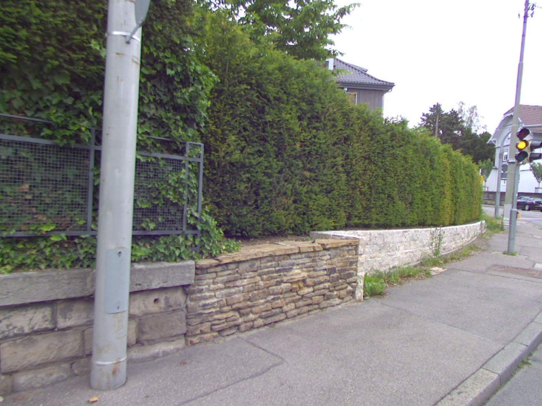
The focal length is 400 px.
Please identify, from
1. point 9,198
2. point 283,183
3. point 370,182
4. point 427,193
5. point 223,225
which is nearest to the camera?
point 9,198

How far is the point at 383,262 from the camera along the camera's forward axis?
7295mm

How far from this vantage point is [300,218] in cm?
572

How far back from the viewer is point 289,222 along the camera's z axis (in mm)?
5471

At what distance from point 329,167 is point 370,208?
69.5 inches

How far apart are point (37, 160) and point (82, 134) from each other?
0.36m

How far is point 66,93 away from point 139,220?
109cm

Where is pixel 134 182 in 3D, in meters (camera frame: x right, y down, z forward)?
(-0.97, -0.14, 2.84)

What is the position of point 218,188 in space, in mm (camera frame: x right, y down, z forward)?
(-606, -164, 4618)

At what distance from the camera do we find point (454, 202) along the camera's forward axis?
12.1m

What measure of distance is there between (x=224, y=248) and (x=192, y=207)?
0.69m

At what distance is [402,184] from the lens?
8605mm

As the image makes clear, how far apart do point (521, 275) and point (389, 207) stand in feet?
8.73

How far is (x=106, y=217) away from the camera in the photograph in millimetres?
2746

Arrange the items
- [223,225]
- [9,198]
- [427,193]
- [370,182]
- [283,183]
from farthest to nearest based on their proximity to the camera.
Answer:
[427,193] > [370,182] > [283,183] > [223,225] > [9,198]

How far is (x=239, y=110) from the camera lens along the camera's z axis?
4.72 metres

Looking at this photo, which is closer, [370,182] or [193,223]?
[193,223]

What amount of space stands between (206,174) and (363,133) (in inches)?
149

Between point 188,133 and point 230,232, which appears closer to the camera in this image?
point 188,133

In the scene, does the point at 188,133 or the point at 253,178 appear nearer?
the point at 188,133

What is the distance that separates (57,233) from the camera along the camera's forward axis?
290cm

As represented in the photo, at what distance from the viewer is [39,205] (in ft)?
9.58

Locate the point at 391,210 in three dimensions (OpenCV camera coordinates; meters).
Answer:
(2.44, 0.14, 8.22)
